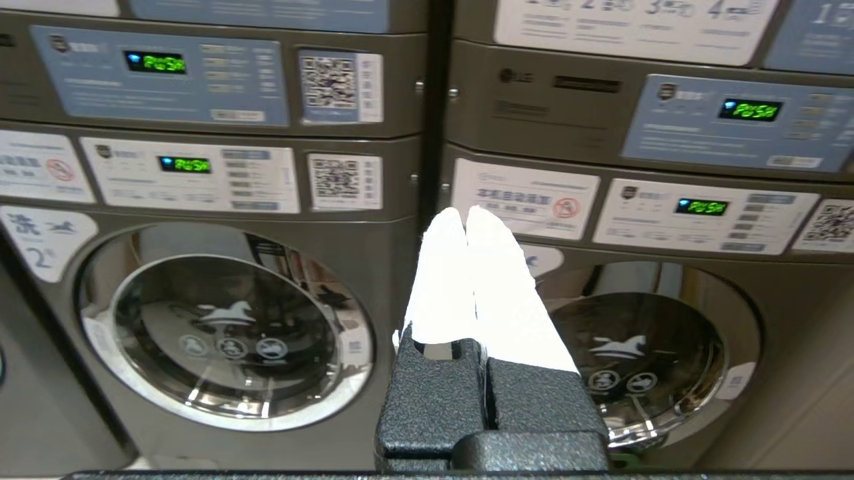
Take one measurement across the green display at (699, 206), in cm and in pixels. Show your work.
Physical size ≈ 6.9 cm
Endpoints: (677, 205), (726, 209)
Size in the image = √((726 - 677)² + (209 - 205)²) = 49 px
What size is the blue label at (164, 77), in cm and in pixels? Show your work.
Physical size ≈ 28.0 cm
Endpoints: (48, 70), (284, 86)
Size in the image = √((284 - 48)² + (86 - 70)²) = 237 px
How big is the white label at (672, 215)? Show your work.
Physical size ≈ 28.0 cm
Endpoints: (602, 210), (799, 225)
Size in the image = √((799 - 602)² + (225 - 210)²) = 198 px
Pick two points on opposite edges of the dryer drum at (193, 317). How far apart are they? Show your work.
Physical size ≈ 52.5 cm
Endpoints: (83, 281), (367, 375)
Size in the image = √((367 - 83)² + (375 - 281)²) = 299 px
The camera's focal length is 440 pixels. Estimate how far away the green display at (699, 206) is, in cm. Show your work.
Depth = focal length · physical size / size in the image = 440 · 6.9 / 49 = 62.0 cm
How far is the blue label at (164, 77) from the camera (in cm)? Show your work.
Depth = focal length · physical size / size in the image = 440 · 28.0 / 237 = 52.0 cm
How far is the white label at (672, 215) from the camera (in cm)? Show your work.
Depth = focal length · physical size / size in the image = 440 · 28.0 / 198 = 62.2 cm
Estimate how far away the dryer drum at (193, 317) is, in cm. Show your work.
Depth = focal length · physical size / size in the image = 440 · 52.5 / 299 = 77.3 cm
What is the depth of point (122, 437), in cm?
110.4
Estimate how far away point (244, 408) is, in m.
0.926
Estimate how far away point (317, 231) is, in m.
0.670
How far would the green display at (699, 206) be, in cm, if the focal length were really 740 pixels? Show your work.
Depth = focal length · physical size / size in the image = 740 · 6.9 / 49 = 104.2 cm
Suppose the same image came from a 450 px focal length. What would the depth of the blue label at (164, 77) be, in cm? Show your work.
Depth = focal length · physical size / size in the image = 450 · 28.0 / 237 = 53.2 cm
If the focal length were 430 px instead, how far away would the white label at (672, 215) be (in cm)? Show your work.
Depth = focal length · physical size / size in the image = 430 · 28.0 / 198 = 60.8 cm
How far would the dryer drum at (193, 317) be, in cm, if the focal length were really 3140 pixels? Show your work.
Depth = focal length · physical size / size in the image = 3140 · 52.5 / 299 = 551.3 cm
